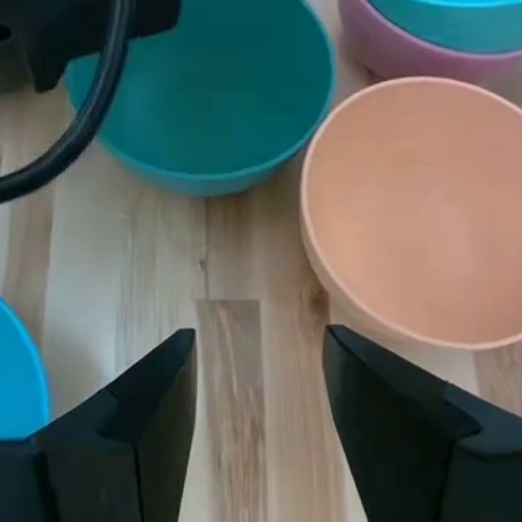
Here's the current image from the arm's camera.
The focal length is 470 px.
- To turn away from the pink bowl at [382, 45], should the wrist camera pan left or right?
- Left.
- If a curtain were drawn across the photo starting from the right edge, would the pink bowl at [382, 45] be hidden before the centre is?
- Yes.
